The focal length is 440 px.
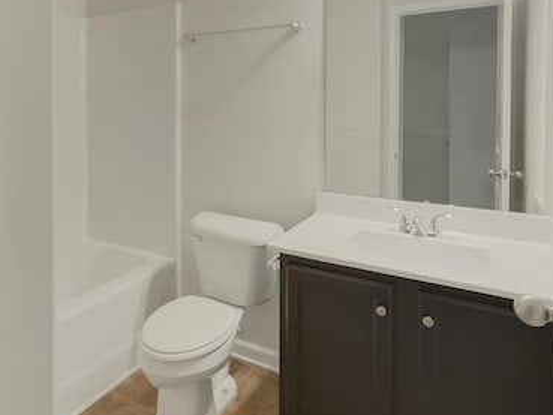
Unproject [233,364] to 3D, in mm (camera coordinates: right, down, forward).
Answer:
(-245, 819, 2321)

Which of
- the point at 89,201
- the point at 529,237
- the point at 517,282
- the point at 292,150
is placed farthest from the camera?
the point at 89,201

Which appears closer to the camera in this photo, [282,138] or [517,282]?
[517,282]

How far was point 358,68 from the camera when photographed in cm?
193

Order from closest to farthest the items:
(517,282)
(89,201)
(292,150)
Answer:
1. (517,282)
2. (292,150)
3. (89,201)

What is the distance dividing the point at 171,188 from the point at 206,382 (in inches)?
41.2

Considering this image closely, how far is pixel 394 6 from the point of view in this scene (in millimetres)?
1841

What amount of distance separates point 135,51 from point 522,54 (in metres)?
1.84

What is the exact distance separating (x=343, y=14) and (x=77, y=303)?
176cm

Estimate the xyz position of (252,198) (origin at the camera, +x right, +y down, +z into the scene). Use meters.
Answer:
(-0.14, -0.05, 2.22)

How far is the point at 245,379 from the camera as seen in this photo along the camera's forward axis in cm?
220

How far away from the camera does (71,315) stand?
71.5 inches

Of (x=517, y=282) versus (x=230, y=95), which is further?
(x=230, y=95)

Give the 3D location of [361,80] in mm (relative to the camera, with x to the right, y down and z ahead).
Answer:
(350, -552, 1936)

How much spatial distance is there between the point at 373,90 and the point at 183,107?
99cm

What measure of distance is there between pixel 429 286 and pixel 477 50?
947 millimetres

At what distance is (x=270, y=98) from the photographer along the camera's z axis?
2.11 meters

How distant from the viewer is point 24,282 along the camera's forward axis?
0.56 meters

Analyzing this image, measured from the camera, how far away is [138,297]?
2.23 m

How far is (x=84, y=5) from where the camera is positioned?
251 cm

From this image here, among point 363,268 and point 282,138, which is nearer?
point 363,268

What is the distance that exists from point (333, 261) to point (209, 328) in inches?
23.8

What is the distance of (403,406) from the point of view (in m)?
1.50
